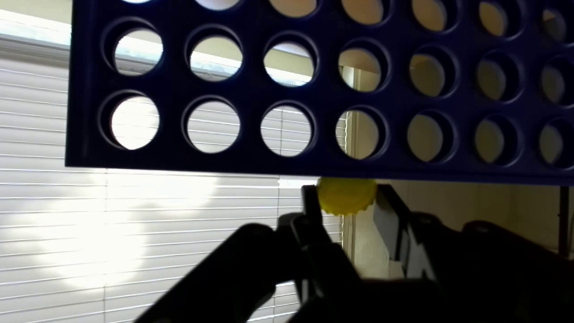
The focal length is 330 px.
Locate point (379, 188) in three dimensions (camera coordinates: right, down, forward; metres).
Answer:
(0.045, 0.013, 0.159)

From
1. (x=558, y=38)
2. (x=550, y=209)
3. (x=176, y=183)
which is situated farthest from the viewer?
(x=550, y=209)

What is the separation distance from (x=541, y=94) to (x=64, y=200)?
24.12 inches

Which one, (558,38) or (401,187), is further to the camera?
(401,187)

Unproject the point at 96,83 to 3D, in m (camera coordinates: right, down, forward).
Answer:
(-0.084, -0.034, 0.146)

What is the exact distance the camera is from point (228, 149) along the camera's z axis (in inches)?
6.01

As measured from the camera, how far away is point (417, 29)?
0.16 meters

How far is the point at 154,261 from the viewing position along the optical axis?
1.940 feet

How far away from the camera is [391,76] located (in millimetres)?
163

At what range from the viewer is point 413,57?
17.2 centimetres

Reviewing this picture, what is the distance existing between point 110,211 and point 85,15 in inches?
19.19

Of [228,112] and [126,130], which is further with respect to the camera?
[228,112]

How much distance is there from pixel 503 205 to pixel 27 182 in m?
1.24

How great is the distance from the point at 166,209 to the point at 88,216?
0.12m

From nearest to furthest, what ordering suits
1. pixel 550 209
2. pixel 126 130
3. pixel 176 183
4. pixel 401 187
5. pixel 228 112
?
1. pixel 126 130
2. pixel 176 183
3. pixel 228 112
4. pixel 401 187
5. pixel 550 209

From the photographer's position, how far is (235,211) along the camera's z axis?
0.66 m

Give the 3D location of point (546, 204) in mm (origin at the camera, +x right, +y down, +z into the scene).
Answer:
(789, 130, 1000)

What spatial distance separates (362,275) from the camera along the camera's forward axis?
0.79 m

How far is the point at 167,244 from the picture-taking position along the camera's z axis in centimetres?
60.2

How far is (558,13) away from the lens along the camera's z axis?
0.18 meters

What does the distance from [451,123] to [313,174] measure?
3.00 inches

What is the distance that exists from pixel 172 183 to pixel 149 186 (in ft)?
0.13

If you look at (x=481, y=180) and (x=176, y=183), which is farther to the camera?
(x=176, y=183)
